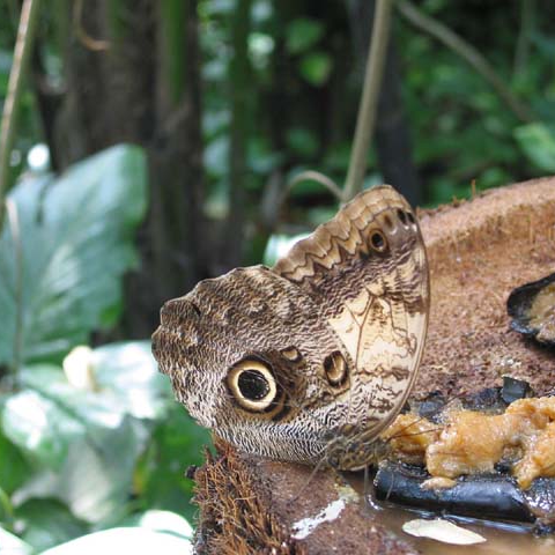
Q1. Guess how far the mashed banana at column 495, row 441 is from the lens. (Unit: inches)
A1. About 17.7 inches.

Q2. Measured from the camera, is the owl butterfly at column 308, row 340 farther than the large green leaf at column 56, row 261? True or false?
A2. False.

Q3. Figure out the depth difference between the spot at column 179, row 8 and the closer spot at column 356, row 234
(Unit: inches)
A3. About 17.7 inches.

Q4. Along the viewing direction, how far away is the spot at column 330, row 448? (Unit: inches)
A4. About 17.9 inches.

Q5. what is distance between the mashed banana at column 495, row 441 and the owl butterfly at column 308, row 340
(Unit: inches)
A5. About 3.1 inches.

